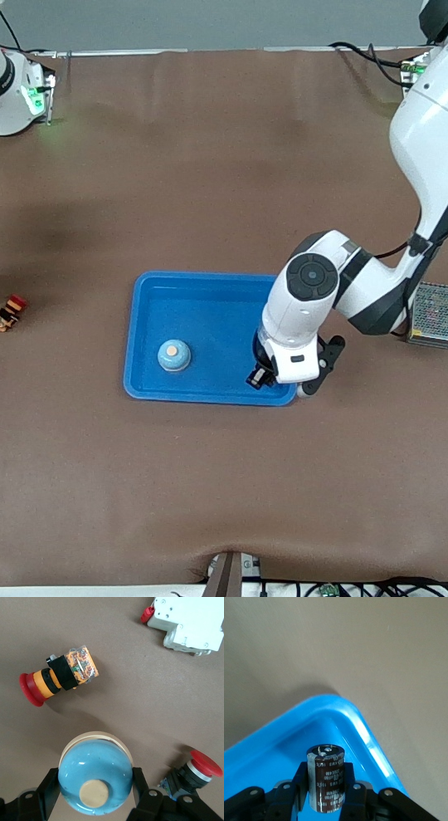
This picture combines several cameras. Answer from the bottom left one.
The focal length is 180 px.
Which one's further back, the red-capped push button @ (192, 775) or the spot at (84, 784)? the red-capped push button @ (192, 775)
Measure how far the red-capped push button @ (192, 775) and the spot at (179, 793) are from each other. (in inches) ~1 in
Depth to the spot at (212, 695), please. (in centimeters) ~21 cm
